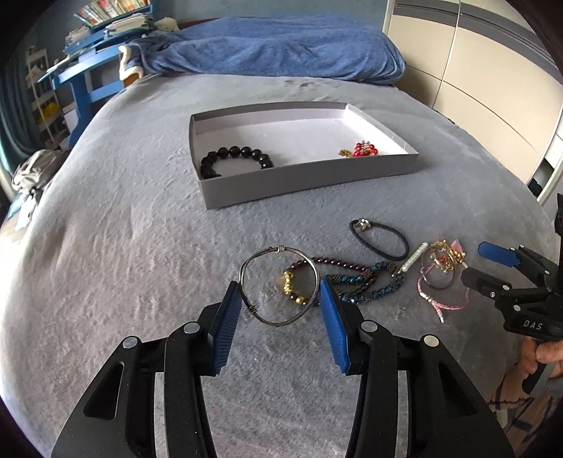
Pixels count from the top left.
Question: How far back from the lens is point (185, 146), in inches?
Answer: Looks like 10.9 in.

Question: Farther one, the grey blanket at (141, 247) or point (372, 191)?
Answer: Looks like point (372, 191).

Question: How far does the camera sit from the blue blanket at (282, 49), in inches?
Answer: The camera is 27.7 in from the blue blanket at (282, 49).

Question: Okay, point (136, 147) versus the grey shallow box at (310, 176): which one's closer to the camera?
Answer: The grey shallow box at (310, 176) is in front.

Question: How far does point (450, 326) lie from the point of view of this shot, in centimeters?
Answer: It's roughly 13.0 cm from the lens.

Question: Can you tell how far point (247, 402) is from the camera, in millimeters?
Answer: Roughly 99 mm from the viewpoint.

